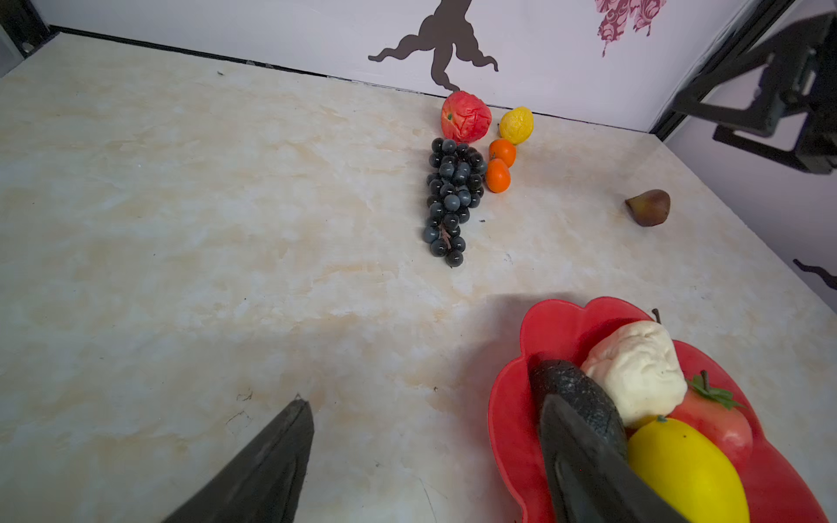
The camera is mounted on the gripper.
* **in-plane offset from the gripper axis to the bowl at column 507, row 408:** 6.2 centimetres to the right; 10.4 centimetres down
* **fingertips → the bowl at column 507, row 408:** 14.4 centimetres
